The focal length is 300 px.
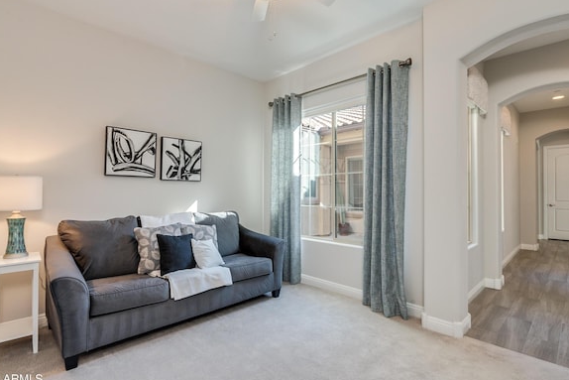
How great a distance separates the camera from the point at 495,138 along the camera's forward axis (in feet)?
12.6

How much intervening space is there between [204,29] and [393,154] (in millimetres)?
2358

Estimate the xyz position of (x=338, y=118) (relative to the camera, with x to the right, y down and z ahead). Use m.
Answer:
(0.69, -0.91, 3.76)

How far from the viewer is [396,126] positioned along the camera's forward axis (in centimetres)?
295

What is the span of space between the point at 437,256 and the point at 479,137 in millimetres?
2121

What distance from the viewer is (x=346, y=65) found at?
356 centimetres

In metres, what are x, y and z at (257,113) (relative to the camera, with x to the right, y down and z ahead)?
(-0.42, -1.18, 4.57)

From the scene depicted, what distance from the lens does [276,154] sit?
424cm

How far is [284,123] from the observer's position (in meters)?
4.12

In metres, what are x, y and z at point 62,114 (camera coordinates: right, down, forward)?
(-2.14, -0.73, 2.90)

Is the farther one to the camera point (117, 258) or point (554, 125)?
point (554, 125)

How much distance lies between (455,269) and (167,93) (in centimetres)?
357

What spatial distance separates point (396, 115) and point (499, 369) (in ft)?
7.28

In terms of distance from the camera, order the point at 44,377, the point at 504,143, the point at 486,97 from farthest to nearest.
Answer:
the point at 504,143
the point at 486,97
the point at 44,377

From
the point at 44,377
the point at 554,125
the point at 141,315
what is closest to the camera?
the point at 44,377

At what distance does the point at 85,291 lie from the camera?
83.9 inches

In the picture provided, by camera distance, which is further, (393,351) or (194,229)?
(194,229)

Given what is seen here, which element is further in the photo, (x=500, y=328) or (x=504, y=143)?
(x=504, y=143)

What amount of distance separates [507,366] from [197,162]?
3.59 metres

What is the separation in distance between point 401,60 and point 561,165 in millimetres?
6874

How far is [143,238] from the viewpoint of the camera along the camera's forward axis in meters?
2.87

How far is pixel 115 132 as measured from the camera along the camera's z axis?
10.4 ft

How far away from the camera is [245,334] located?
2565mm
